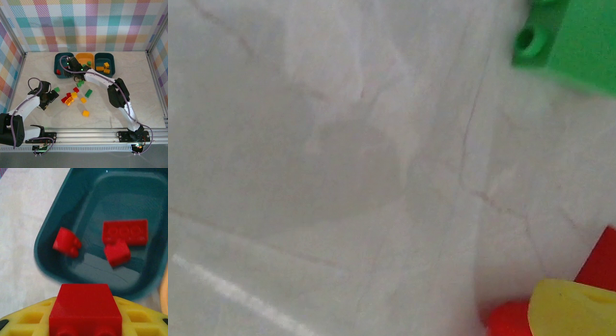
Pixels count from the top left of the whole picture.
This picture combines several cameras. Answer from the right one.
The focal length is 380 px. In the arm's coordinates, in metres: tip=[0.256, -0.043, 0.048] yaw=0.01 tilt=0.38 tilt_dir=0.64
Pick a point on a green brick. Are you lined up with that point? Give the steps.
Green brick: at (586, 26)
Where the gripper would land: (310, 244)
Error right in the image ≈ 0.081 m
Error up in the image ≈ 0.067 m
Image right, in the arm's axes = (cos(yaw), sin(yaw)) = (cos(0.01), sin(0.01)) = (1.000, 0.010)
Image up, in the arm's axes = (-sin(yaw), cos(yaw)) = (-0.010, 1.000)
Move = error right * image right + error up * image up = 0.081 * (1.000, 0.010) + 0.067 * (-0.010, 1.000) = (0.080, 0.068) m
Target = tip + move = (0.256, -0.043) + (0.080, 0.068) = (0.336, 0.025) m
Length of the move = sqrt(0.080^2 + 0.068^2) = 0.105 m
Lined up (within 0.02 m)? 0.105 >= 0.02, so no
